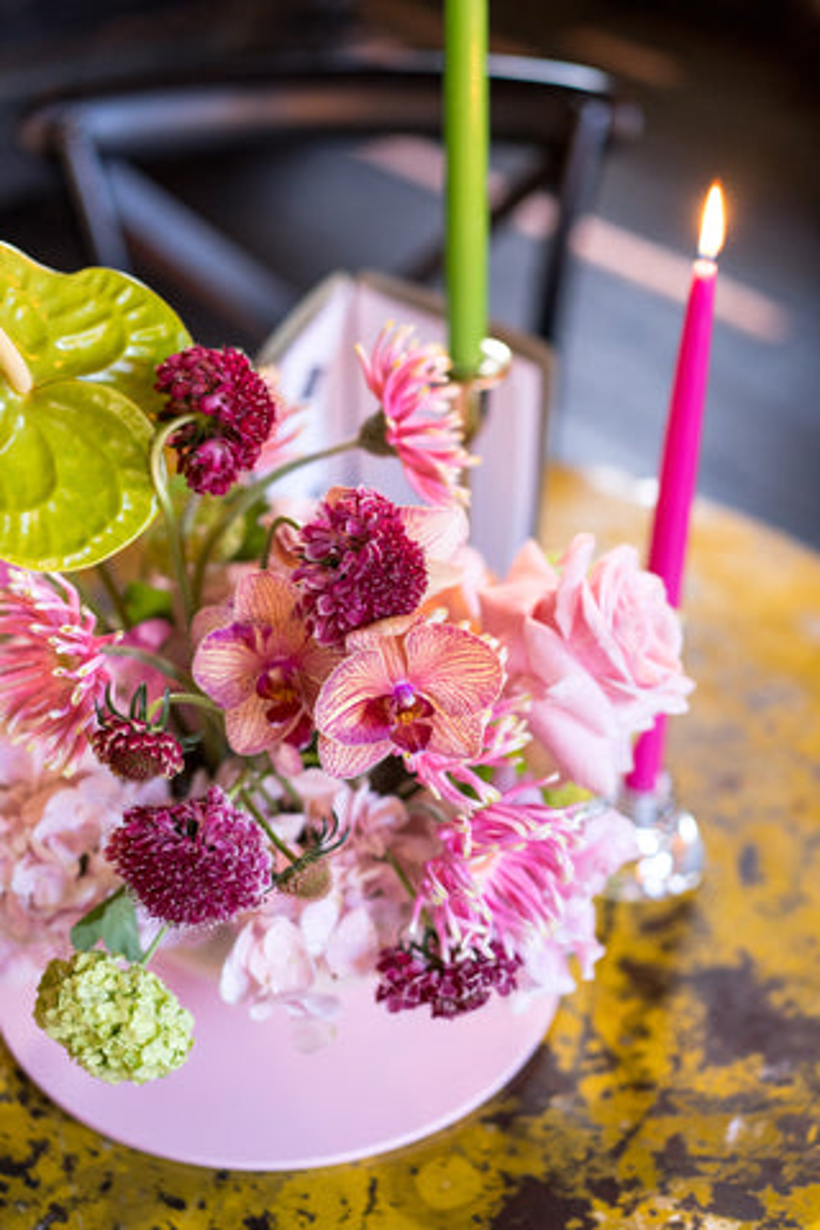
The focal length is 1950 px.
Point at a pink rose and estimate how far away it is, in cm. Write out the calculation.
Position in the image: (590, 657)
Opposite edges: (572, 541), (616, 790)
Size in the image = √((616 - 572)² + (790 - 541)²) = 253 px
Physical size ≈ 8.7 cm
Distance = focal length × physical size / size in the image = 1950 × 8.7 / 253 = 67.1 cm
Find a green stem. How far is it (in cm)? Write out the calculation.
Position in the image: (170, 508)
Opposite edges: (165, 426), (185, 621)
Size in the image = √((185 - 165)² + (621 - 426)²) = 196 px
Physical size ≈ 6.3 cm
Distance = focal length × physical size / size in the image = 1950 × 6.3 / 196 = 62.7 cm
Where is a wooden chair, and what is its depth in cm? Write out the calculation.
Position in the image: (303, 116)
Opposite edges: (67, 183), (631, 131)
Size in the image = √((631 - 67)² + (183 - 131)²) = 566 px
Physical size ≈ 46.1 cm
Distance = focal length × physical size / size in the image = 1950 × 46.1 / 566 = 158.8 cm
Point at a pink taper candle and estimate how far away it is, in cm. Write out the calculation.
Position in the image: (680, 452)
Opposite edges: (644, 790), (716, 185)
Size in the image = √((716 - 644)² + (790 - 185)²) = 609 px
Physical size ≈ 23.1 cm
Distance = focal length × physical size / size in the image = 1950 × 23.1 / 609 = 74.0 cm
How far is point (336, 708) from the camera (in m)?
0.611
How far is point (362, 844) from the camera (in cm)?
70.4
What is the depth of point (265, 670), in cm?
64.5
